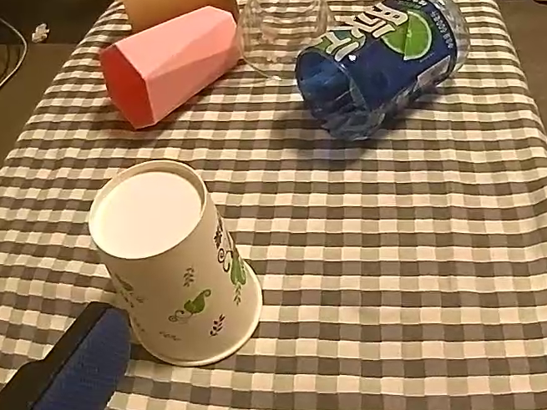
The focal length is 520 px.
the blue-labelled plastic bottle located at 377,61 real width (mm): 64
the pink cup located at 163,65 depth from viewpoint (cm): 31.8
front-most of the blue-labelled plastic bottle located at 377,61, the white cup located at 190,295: white cup
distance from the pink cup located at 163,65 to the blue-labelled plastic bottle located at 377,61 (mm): 139
